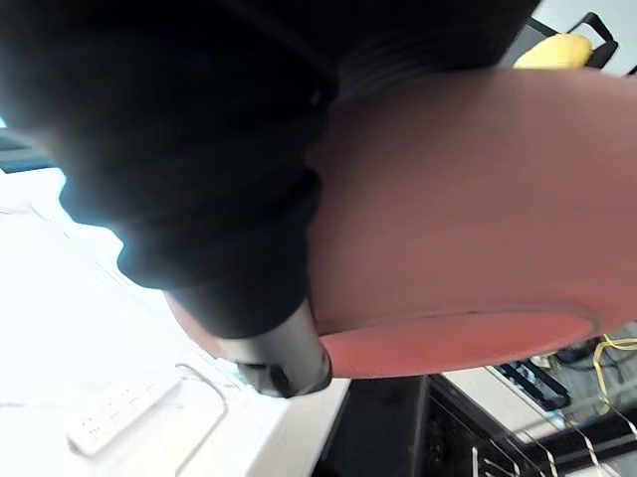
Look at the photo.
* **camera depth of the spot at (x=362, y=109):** 6.1 cm.
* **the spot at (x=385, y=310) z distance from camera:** 7.6 cm.
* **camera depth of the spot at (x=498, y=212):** 6.6 cm.
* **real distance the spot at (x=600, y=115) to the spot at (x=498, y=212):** 3.4 cm.
